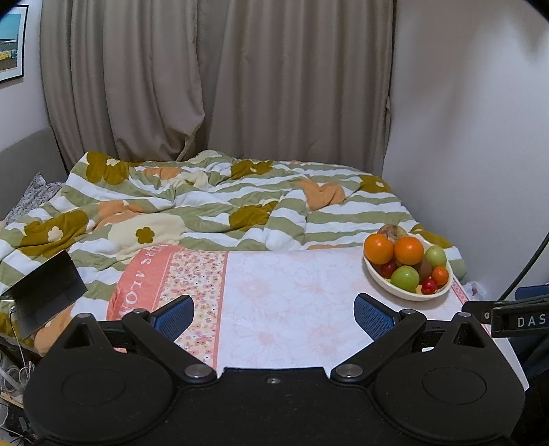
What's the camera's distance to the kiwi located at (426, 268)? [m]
0.424 meters

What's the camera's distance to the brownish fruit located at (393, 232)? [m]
0.472 meters

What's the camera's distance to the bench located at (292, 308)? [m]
0.396 meters

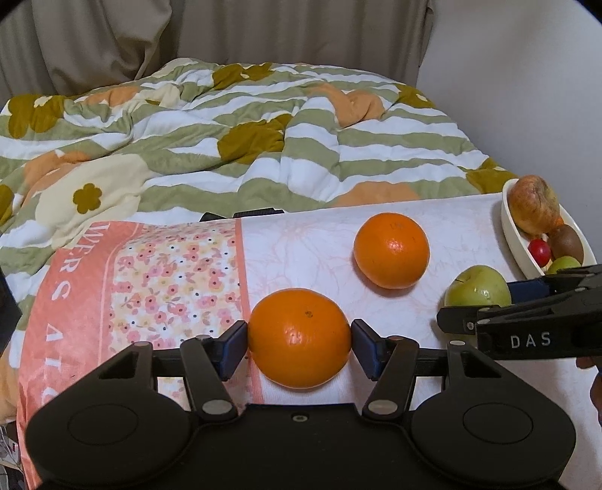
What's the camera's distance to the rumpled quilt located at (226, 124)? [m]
0.625 meters

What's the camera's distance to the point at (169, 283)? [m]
0.192 meters

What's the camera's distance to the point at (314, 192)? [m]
0.495 meters

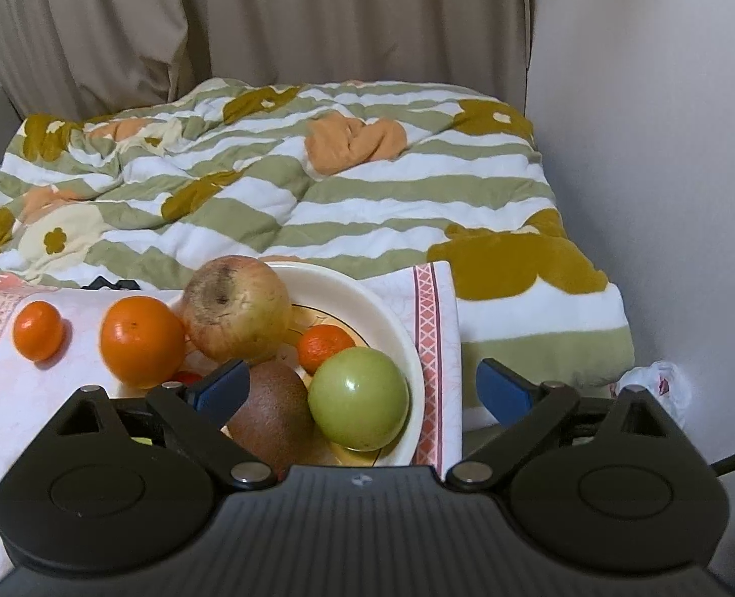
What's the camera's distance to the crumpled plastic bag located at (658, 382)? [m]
0.460 meters

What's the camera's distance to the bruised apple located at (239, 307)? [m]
0.210 meters

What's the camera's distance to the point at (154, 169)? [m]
0.748 meters

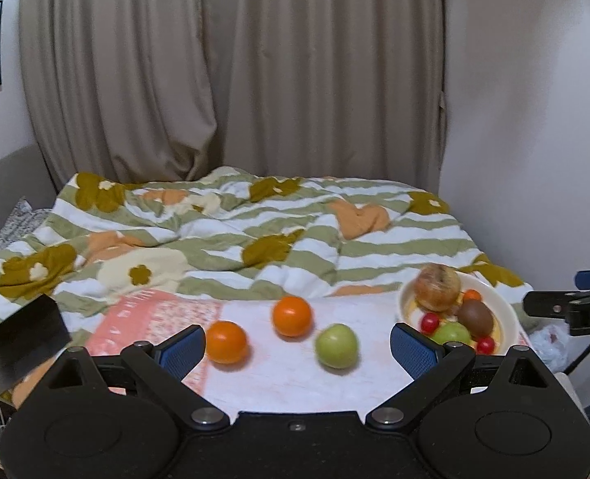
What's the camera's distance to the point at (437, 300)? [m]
0.396 meters

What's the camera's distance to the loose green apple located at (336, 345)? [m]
0.339 meters

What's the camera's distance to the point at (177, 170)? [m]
1.403 meters

